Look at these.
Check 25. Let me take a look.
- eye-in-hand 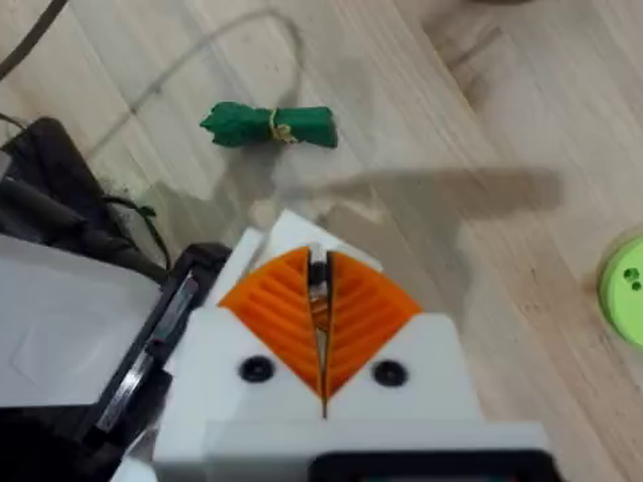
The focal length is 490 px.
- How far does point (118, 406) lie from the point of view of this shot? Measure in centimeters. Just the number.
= 20.6
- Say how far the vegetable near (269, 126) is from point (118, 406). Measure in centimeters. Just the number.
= 22.4
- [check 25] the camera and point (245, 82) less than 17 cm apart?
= nope
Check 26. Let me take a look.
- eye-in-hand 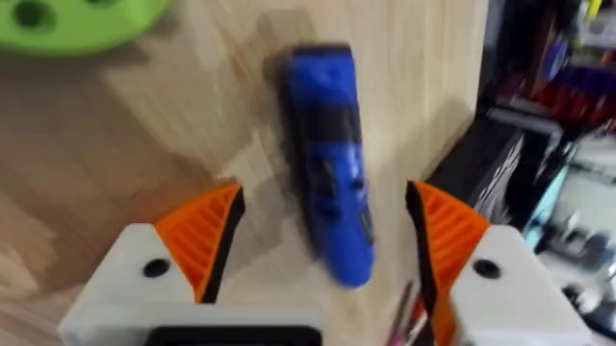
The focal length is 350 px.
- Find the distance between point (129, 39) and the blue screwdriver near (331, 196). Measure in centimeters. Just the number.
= 12.9
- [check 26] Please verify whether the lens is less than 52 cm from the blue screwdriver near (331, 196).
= yep
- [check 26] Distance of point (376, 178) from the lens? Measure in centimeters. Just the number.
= 33.0
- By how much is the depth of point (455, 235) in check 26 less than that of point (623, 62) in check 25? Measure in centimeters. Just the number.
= 19.9
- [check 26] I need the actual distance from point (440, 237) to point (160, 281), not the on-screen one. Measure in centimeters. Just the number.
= 11.1
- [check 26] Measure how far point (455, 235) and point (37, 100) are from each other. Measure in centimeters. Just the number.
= 16.5
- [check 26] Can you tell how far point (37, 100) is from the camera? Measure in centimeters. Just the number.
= 11.9
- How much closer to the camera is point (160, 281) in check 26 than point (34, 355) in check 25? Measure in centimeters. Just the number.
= 4.4
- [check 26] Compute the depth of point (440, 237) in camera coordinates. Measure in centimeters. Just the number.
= 14.9
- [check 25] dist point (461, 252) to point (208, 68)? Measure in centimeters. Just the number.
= 24.6
